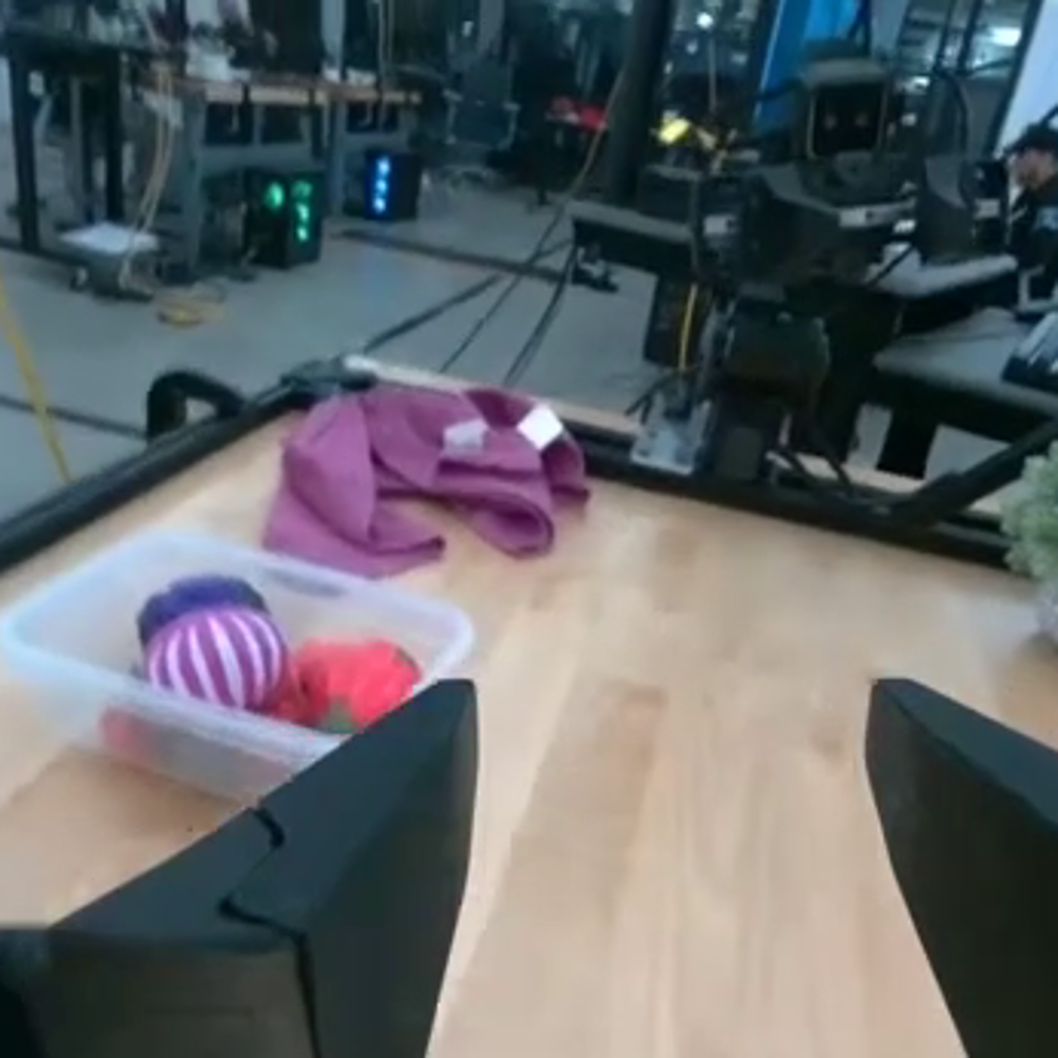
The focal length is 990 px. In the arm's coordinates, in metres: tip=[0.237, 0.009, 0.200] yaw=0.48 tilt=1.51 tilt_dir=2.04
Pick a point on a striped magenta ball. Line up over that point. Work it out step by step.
Striped magenta ball: pixel (221, 655)
Spot straight below the gripper: below the picture
Gap right in the picture ≈ -0.129 m
Gap up in the picture ≈ 0.241 m
Picture right, in the arm's axes = (cos(yaw), sin(yaw)) = (cos(0.48), sin(0.48)) = (0.887, 0.462)
Picture up, in the arm's axes = (-sin(yaw), cos(yaw)) = (-0.462, 0.887)
Move = gap right × picture right + gap up × picture up = -0.129 × (0.887, 0.462) + 0.241 × (-0.462, 0.887) = (-0.226, 0.154) m
New position = tip + move = (0.237, 0.009) + (-0.226, 0.154) = (0.011, 0.163) m
Length of the move = √((-0.226)² + 0.154²) = 0.273 m
Lined up already (within 0.02 m)? 0.273 ≥ 0.02, so no
